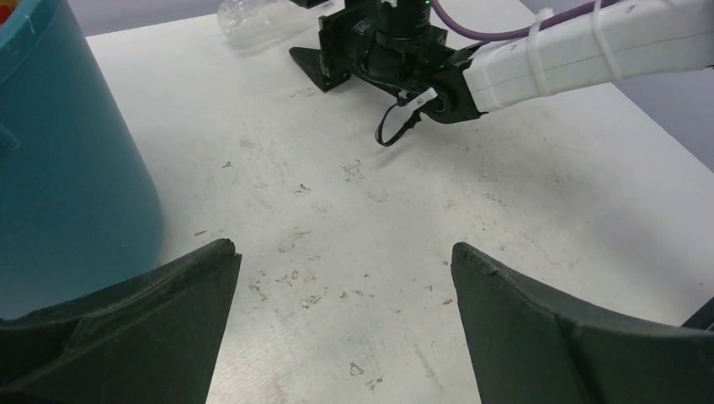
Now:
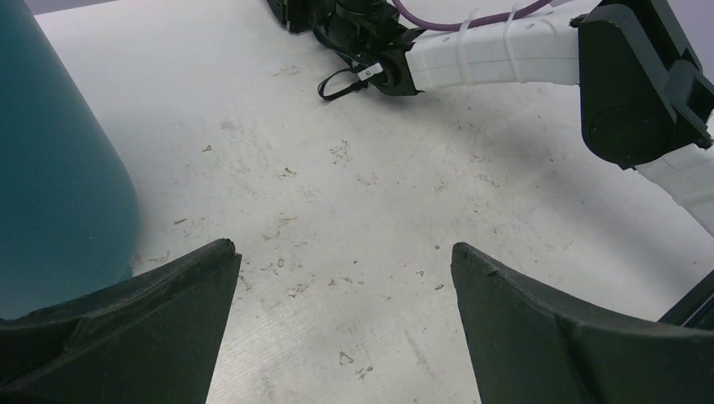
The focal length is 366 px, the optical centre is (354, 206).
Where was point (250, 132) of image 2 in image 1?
[267, 150]
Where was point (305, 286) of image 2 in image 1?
[317, 298]
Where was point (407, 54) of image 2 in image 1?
moved
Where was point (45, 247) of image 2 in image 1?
[85, 253]
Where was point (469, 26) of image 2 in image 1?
moved
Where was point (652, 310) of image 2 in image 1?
hidden
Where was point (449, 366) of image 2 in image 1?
[457, 380]
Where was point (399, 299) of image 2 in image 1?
[408, 312]
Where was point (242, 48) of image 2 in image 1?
[261, 71]
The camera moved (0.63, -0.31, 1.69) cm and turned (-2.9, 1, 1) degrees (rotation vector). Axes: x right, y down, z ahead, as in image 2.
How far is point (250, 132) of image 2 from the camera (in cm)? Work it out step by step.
Match in image 1: (267, 150)
Lens distortion: small
Without the rotation = (267, 150) rotated by (2.9, -1, -1) degrees = (258, 132)
Parallax in x = 258 - 250 = 8 px, too small to triangulate
Depth ≈ 43.4 cm
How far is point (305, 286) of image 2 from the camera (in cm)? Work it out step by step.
Match in image 1: (317, 298)
Lens distortion: small
Without the rotation = (317, 298) rotated by (2.9, -1, -1) degrees = (312, 279)
Parallax in x = 312 - 305 = 7 px, too small to triangulate
Depth ≈ 36.3 cm
